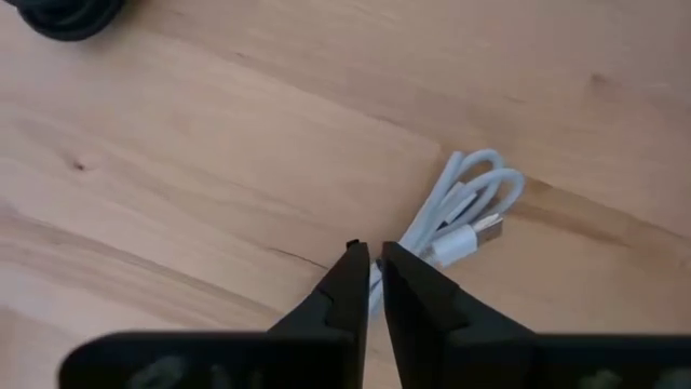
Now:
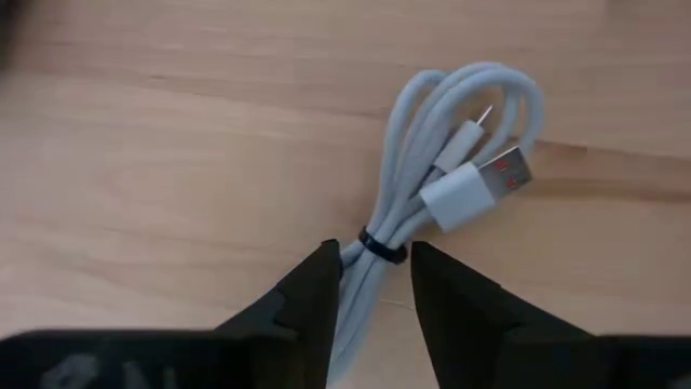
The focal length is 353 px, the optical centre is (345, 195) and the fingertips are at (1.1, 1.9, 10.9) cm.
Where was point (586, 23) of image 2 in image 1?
[571, 94]
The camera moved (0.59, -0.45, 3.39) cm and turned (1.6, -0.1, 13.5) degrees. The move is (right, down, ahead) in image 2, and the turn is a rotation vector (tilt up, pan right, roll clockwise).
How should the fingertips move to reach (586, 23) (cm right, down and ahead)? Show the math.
Match in image 1: (571, 94)
Lens distortion: small
With the camera's turn undone = (571, 94) rotated by (-1.6, 0.1, -13.5) degrees = (541, 55)
Parallax in x = 541 - 586 = -45 px
Pixels from centre = 541 - 345 = 196 px
Depth = (focal length × move right - pixels from centre × move ahead) / parallax = (353 × 0.59 - 196 × 3.39) / (-45) = (208.27 - 664.44) / (-45) = -456.17 / (-45) = 10.1 cm
Right of the camera = (x - centre x) × depth / focal length = (586 - 345) × 10.1 / 353 = 6.9 cm
Down from the camera = (y - centre y) × depth / focal length = (23 - 195) × 10.1 / 353 = -4.9 cm
From the fingertips = (right, down, depth) - fingertips = (6.9, -4.9, 10.1) - (1.1, 1.9, 10.9) = (5.8, -6.8, -0.8) cm
Between the fingers? no
